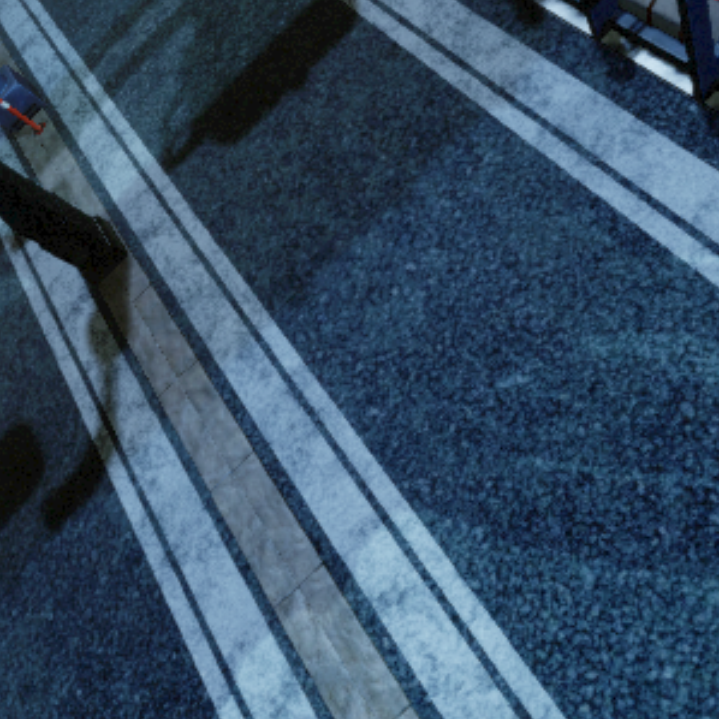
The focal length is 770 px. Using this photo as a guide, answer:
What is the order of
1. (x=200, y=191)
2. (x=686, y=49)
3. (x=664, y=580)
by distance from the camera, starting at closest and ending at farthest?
(x=664, y=580) → (x=686, y=49) → (x=200, y=191)

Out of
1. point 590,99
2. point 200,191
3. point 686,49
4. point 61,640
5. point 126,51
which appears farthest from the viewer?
point 126,51

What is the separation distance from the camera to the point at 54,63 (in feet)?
35.8

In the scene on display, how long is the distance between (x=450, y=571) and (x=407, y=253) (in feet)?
9.10

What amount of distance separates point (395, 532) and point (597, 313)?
231 cm

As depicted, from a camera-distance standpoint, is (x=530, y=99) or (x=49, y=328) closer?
(x=530, y=99)

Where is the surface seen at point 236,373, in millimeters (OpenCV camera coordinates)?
(-1152, 115, 7395)

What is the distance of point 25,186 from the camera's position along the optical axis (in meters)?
7.75

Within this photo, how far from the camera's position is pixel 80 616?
7.29m

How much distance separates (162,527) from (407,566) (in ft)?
8.18

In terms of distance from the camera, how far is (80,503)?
7.76 metres

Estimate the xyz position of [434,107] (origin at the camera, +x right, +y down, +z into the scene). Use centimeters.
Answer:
(73, -247, 732)

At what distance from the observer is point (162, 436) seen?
299 inches

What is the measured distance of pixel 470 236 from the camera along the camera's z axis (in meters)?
6.63

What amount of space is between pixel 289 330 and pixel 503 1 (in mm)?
3860

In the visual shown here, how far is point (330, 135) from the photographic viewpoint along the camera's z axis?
309 inches

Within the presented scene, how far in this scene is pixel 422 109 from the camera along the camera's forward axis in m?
7.38

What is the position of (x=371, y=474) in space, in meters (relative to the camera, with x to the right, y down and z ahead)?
(0.11, 0.92, 6.33)

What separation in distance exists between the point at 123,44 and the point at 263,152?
3.53m

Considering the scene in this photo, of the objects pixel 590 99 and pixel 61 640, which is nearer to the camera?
pixel 590 99

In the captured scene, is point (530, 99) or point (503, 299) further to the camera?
point (530, 99)

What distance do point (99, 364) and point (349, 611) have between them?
401cm

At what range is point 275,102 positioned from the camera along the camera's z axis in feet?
27.6
